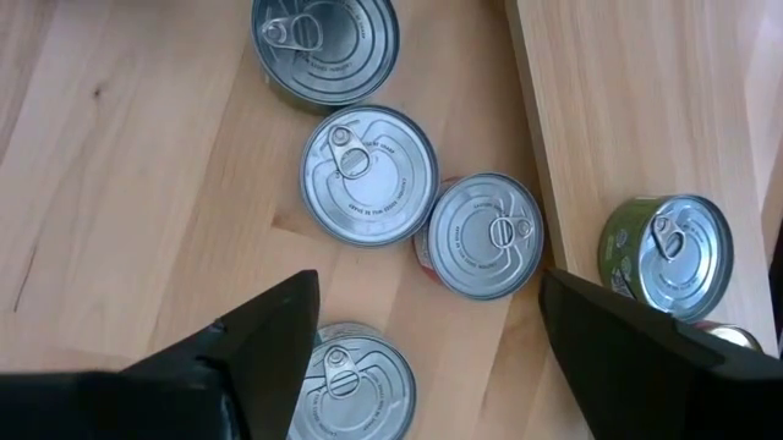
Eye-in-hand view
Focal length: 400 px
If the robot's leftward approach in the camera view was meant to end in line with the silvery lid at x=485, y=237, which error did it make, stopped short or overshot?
Overshot
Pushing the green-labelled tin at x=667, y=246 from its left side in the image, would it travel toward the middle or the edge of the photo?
The edge
